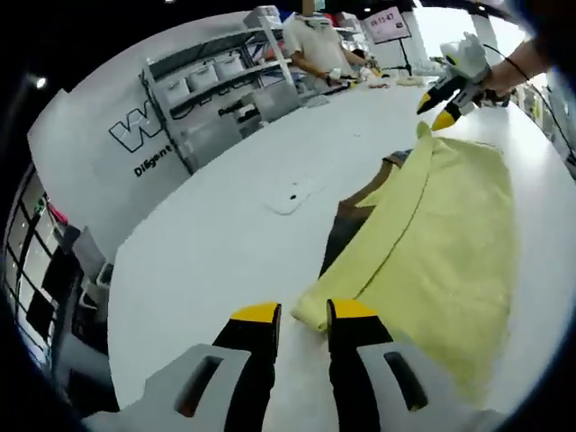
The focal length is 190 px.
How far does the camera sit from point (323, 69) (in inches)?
38.39

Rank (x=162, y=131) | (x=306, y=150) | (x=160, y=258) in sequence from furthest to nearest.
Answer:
(x=162, y=131), (x=306, y=150), (x=160, y=258)

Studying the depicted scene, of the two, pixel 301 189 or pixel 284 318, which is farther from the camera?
pixel 301 189

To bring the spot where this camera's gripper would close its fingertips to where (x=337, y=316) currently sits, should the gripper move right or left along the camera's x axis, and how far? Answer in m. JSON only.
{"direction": "right", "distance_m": 0.026}

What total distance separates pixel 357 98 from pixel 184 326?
0.96 m

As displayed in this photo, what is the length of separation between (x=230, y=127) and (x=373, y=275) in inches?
70.01

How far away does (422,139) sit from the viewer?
24.6 centimetres

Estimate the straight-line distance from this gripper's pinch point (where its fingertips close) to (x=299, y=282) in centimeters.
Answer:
5.5

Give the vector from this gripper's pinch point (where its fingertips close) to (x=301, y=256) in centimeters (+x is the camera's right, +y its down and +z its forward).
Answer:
(1.1, -0.8, 7.6)

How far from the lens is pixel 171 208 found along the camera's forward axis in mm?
514

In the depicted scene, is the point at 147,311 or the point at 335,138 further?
the point at 335,138

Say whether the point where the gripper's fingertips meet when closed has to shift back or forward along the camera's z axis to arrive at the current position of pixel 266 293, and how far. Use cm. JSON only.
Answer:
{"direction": "forward", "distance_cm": 5.5}

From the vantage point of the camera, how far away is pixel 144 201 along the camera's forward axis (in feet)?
5.77

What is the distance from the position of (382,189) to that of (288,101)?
7.300ft

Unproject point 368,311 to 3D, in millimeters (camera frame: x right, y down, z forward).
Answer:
(41, 52, 88)

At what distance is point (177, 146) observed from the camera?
1905mm

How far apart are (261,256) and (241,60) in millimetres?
3075

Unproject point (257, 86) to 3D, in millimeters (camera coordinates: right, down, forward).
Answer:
(-523, -1932, 2370)

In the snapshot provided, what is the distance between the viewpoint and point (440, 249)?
0.436 ft

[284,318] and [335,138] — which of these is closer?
[284,318]

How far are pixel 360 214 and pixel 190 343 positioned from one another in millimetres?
244

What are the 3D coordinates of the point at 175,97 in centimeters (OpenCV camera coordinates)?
(-111.1, -111.3, 129.5)

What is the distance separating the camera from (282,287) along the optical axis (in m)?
0.18

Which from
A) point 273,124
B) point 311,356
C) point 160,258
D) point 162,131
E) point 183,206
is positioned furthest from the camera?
point 162,131

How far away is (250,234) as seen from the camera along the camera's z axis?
0.854 ft

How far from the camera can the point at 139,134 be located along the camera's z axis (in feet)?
5.03

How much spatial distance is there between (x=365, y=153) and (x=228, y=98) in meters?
2.56
